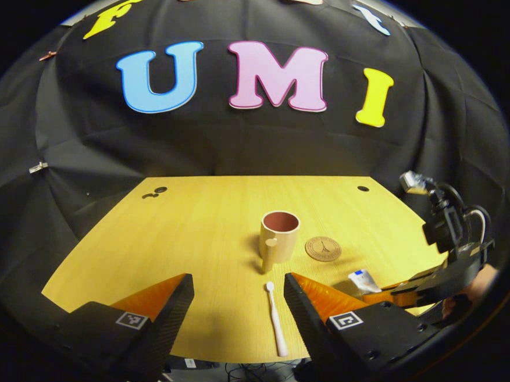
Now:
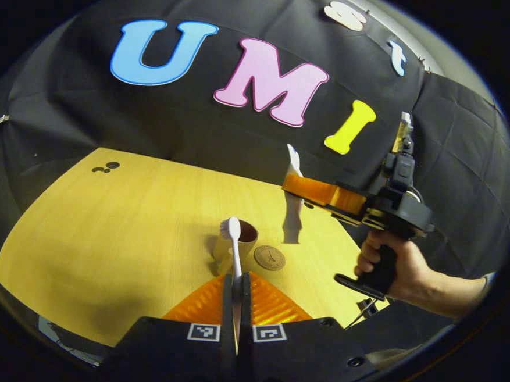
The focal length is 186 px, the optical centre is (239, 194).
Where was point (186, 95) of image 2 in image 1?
[204, 109]
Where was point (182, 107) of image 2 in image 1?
[206, 122]
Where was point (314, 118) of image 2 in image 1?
[335, 97]
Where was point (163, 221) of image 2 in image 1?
[211, 229]
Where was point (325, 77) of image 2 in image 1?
[324, 55]
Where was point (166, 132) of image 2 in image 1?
[200, 149]
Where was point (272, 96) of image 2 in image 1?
[284, 88]
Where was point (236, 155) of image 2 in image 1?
[275, 155]
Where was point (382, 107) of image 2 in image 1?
[393, 69]
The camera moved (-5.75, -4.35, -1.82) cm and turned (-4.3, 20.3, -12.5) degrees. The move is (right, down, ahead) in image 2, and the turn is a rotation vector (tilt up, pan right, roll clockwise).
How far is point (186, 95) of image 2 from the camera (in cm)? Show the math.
Same point in image 1: (204, 109)
Lens distortion: too large to triangulate
Depth ≈ 50.8 cm
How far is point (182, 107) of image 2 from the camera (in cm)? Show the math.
Same point in image 1: (206, 122)
Lens distortion: too large to triangulate
Depth ≈ 53.9 cm
